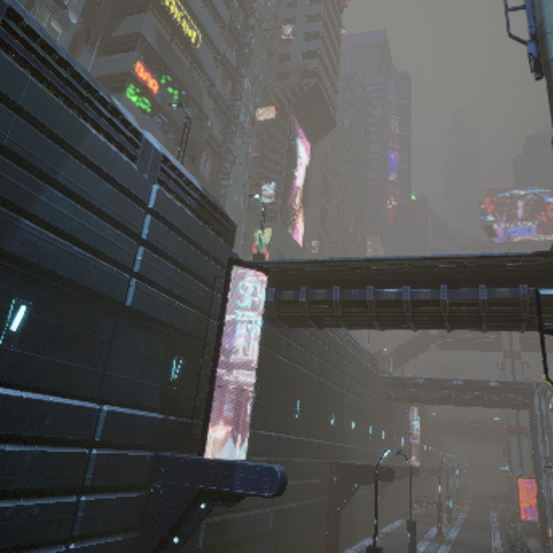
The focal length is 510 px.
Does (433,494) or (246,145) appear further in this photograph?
(433,494)

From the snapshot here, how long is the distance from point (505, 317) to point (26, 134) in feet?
52.2

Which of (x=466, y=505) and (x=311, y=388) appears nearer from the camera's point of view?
(x=311, y=388)

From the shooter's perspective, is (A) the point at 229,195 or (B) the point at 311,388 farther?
(A) the point at 229,195

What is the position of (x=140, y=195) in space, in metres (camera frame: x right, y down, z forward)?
(-3.67, -2.27, 14.03)

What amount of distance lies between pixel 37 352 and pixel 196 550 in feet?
30.9

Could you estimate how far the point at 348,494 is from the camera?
30.0m

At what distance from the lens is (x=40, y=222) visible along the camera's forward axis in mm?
11011

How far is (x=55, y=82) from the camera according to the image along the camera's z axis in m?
11.7

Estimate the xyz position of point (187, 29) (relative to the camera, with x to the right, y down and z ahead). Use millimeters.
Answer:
(-6118, -17030, 33888)

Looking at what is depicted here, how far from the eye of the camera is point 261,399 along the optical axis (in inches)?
873

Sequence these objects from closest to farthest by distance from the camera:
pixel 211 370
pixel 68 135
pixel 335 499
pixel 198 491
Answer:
pixel 68 135 → pixel 198 491 → pixel 211 370 → pixel 335 499

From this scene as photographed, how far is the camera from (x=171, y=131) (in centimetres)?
3332

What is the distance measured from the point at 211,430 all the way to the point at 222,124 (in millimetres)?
33708

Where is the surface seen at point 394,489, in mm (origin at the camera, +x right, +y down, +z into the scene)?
(11385, 19899, 51301)

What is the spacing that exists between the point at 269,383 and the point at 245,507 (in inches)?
190

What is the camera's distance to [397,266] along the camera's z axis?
19.7 m

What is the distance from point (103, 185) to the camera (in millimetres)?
12663

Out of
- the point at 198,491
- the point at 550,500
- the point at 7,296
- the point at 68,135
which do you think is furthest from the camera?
the point at 550,500

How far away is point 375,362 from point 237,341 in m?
29.8

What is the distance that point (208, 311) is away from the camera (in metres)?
17.5

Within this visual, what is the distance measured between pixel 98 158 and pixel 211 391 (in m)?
8.13

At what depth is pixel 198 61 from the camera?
1413 inches
